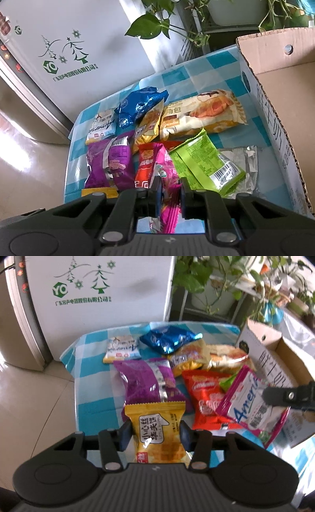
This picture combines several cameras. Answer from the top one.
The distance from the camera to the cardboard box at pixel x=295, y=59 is 10.6 in.
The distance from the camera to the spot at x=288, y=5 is 11.2 in.
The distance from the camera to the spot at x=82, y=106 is 27.0 in.
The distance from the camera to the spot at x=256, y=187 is 8.1 in.
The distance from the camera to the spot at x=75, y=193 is 12.2 in.
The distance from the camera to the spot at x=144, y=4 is 15.0 in.
